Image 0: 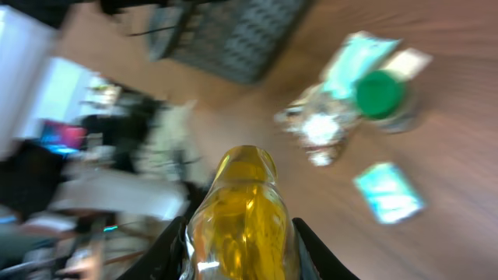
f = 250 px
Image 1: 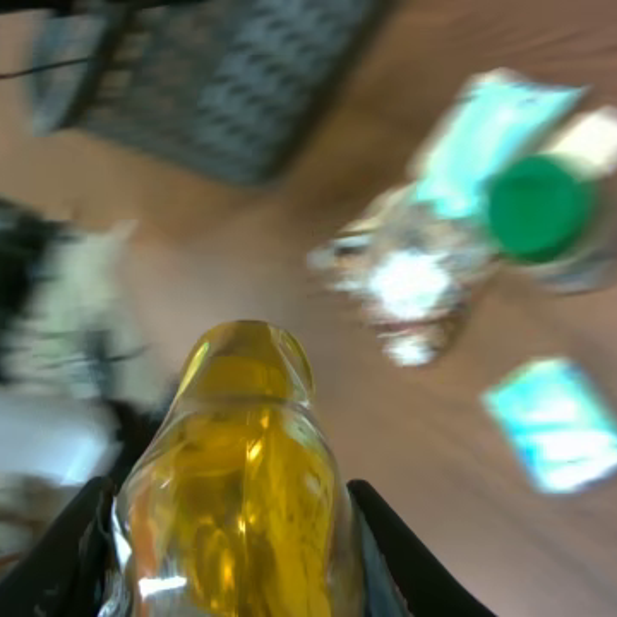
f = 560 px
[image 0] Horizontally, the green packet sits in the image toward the right.
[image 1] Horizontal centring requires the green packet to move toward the left.
